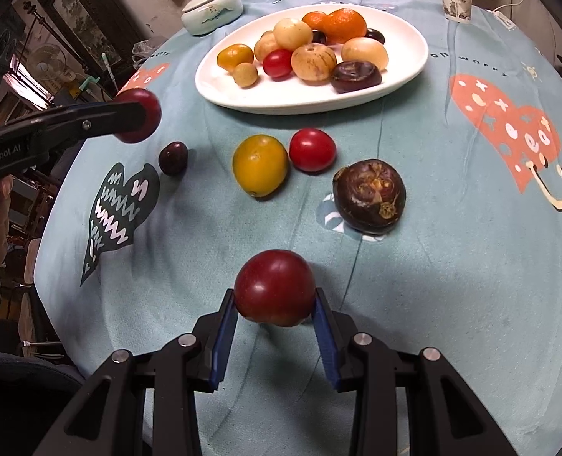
Distance of the surface at [172, 105] from the lens?
=> 253 millimeters.
What is the depth value of the surface at [216, 72]?
=> 233 millimeters.
When you look at this picture and think about how far things are from the camera, which would you say is nearer, the surface at [225, 394] or the surface at [318, 86]?
=> The surface at [225, 394].
What's the depth to the surface at [288, 118]?
=> 185 millimeters.
